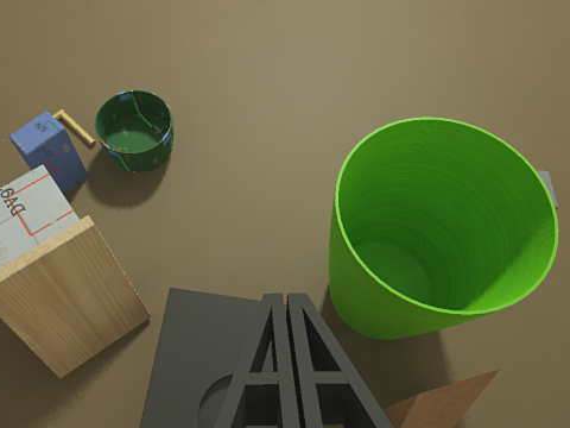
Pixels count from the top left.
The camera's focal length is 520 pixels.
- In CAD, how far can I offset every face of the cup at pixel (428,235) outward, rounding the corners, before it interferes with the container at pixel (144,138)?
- 136 mm
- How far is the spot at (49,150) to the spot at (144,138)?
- 78 mm
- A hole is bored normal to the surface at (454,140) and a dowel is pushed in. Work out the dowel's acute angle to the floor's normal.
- 86 degrees
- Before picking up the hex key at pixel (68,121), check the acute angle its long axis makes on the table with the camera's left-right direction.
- 42 degrees
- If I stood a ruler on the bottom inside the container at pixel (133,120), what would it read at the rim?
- 24 mm
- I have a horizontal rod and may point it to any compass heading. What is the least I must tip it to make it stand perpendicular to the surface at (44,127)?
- 90 degrees
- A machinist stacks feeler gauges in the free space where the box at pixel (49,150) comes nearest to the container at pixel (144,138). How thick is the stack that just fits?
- 18 mm
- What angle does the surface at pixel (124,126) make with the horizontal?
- 1 degree
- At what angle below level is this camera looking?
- 63 degrees
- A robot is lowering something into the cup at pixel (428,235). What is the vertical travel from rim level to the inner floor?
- 118 mm
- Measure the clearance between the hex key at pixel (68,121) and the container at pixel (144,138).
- 9 mm
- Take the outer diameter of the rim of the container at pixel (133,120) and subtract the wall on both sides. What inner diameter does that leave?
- 53 mm
